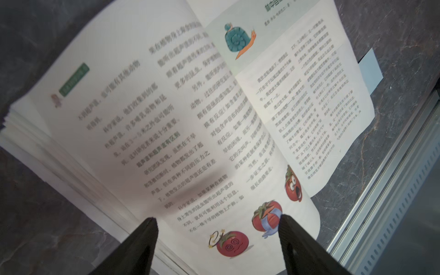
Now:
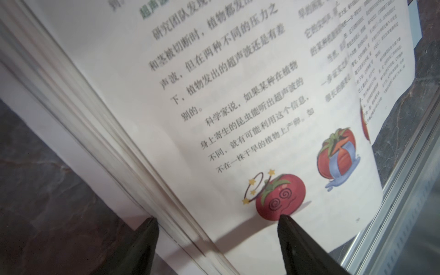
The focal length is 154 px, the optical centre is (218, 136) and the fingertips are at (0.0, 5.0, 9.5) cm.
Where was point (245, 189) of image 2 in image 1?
[208, 240]
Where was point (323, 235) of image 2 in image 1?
[268, 264]
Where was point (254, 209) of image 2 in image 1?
[216, 251]
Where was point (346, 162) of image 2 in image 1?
[275, 220]
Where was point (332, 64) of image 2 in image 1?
[253, 168]
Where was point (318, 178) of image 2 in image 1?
[255, 231]
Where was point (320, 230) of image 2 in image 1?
[265, 261]
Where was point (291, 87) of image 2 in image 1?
[226, 187]
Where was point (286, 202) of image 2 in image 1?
[236, 246]
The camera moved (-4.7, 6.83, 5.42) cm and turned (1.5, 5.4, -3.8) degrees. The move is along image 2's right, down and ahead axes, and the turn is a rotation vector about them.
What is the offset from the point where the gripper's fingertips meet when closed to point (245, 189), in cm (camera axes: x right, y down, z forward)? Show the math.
In image 1: (208, 240)
Lens distortion: small
Corrected for the turn = (208, 240) rotated by (-1.5, -5.4, 3.8) degrees = (186, 246)
Parallax in x = 186 - 245 = -59 px
Pixels from centre = 186 - 218 = -32 px
Depth = (focal length * move right - pixels from centre * move ahead) / parallax = (154 * (-4.7) - (-32) * 5.42) / (-59) = (-723.8 - (-173.44)) / (-59) = -550.36 / (-59) = 9.3 cm
Right of the camera ≈ 1.7 cm
Down from the camera ≈ 3.0 cm
Offset = (right, down, depth) - fingertips = (1.7, 3.0, 9.3) - (0.0, 5.0, 9.5) = (1.7, -2.0, -0.2) cm
Between the fingers? no
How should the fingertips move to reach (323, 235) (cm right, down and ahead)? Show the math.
In image 1: (268, 264)
Lens distortion: small
Corrected for the turn = (268, 264) rotated by (-1.5, -5.4, 3.8) degrees = (245, 270)
Parallax in x = 245 - 323 = -78 px
Pixels from centre = 245 - 218 = 27 px
Depth = (focal length * move right - pixels from centre * move ahead) / parallax = (154 * (-4.7) - 27 * 5.42) / (-78) = (-723.8 - 146.34) / (-78) = -870.14 / (-78) = 11.2 cm
Right of the camera ≈ 7.7 cm
Down from the camera ≈ 6.8 cm
Offset = (right, down, depth) - fingertips = (7.7, 6.8, 11.2) - (0.0, 5.0, 9.5) = (7.7, 1.8, 1.7) cm
Between the fingers? no
